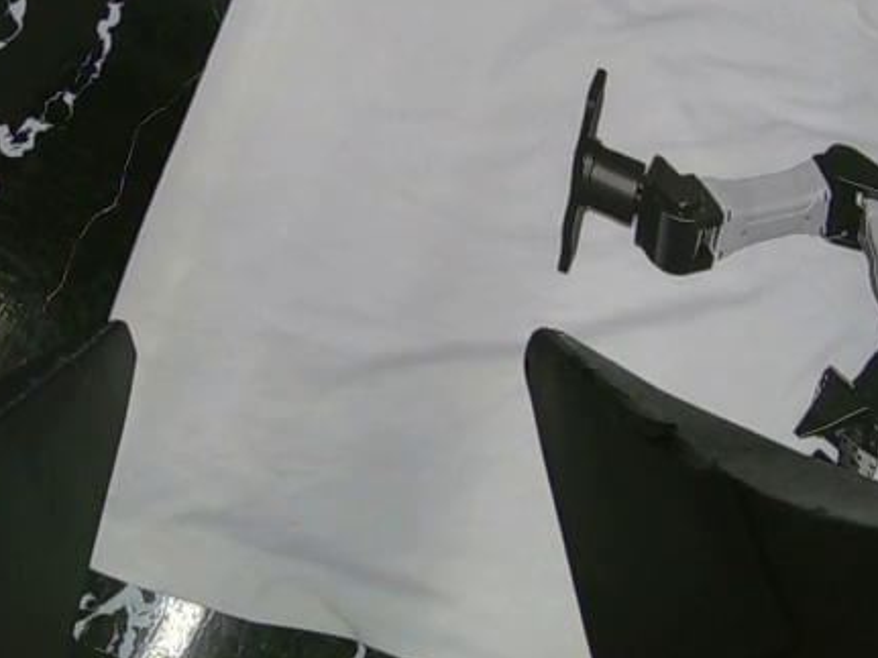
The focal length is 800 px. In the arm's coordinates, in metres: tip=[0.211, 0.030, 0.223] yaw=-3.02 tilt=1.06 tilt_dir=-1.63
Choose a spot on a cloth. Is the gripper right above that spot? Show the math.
Cloth: pixel (343, 280)
Spot straight below the gripper: (184, 363)
Error right in the picture ≈ 0.073 m
Error up in the picture ≈ 0.040 m
Picture right, in the arm's axes = (cos(yaw), sin(yaw)) = (cos(-3.02), sin(-3.02)) = (-0.993, -0.121)
Picture up, in the arm's axes = (-sin(yaw), cos(yaw)) = (0.121, -0.993)
Move = error right · picture right + error up · picture up = 0.073 · (-0.993, -0.121) + 0.040 · (0.121, -0.993) = (-0.068, -0.049) m
Goal = tip + move = (0.211, 0.030) + (-0.068, -0.049) = (0.143, -0.019) m
Distance to move = √((-0.068)² + (-0.049)²) = 0.084 m
Lined up (within 0.02 m)? 0.084 ≥ 0.02, so no
